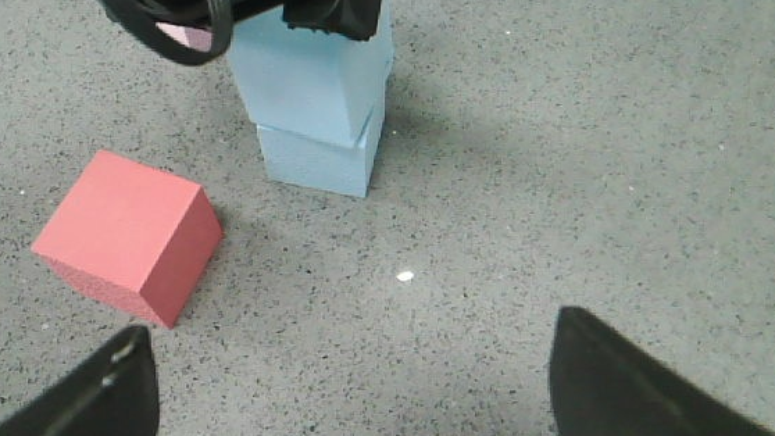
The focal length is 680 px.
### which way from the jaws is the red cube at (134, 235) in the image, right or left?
left

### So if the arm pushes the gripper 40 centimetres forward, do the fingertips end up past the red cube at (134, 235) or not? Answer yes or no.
yes

